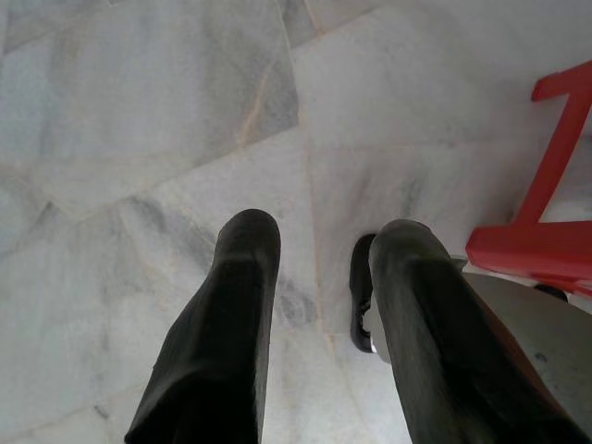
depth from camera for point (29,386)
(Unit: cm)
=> Maybe 69.5 cm.
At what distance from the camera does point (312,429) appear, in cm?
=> 65.9 cm, roughly.
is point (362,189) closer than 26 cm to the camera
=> No
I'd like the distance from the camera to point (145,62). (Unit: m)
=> About 0.667 m from the camera.
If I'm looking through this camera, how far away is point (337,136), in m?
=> The camera is 0.645 m from point (337,136).
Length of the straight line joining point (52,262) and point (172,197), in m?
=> About 0.257 m, straight-line.
